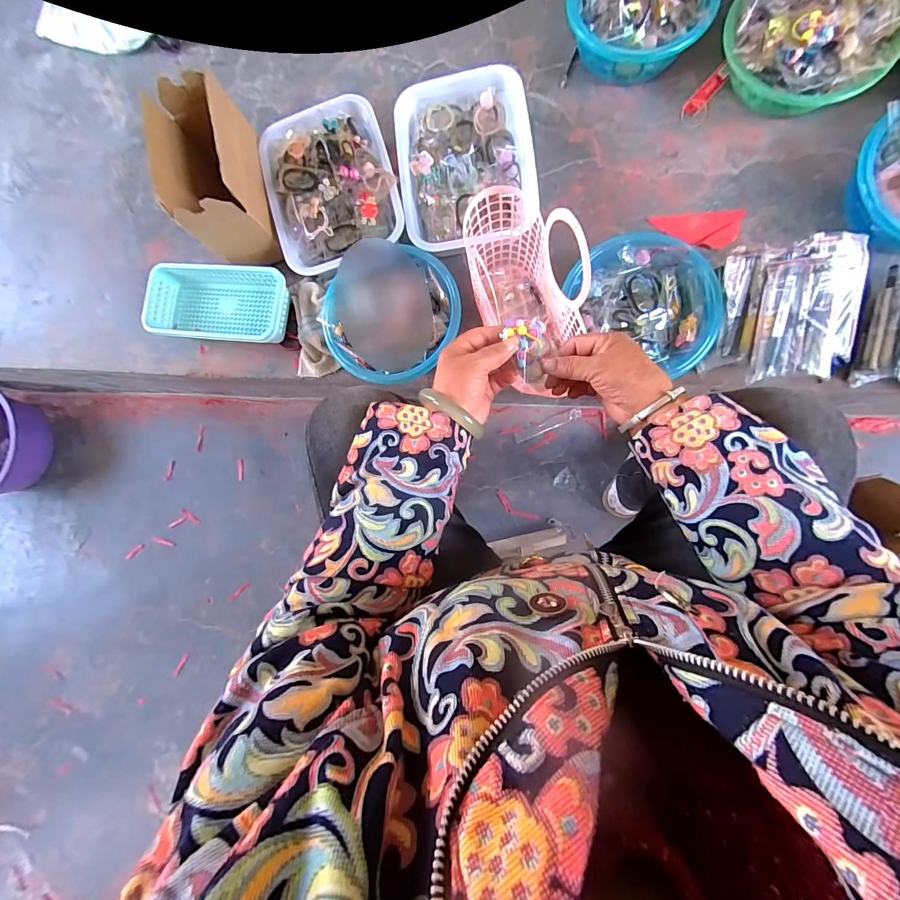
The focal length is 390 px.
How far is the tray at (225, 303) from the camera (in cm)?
70.3
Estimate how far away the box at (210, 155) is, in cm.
62.3
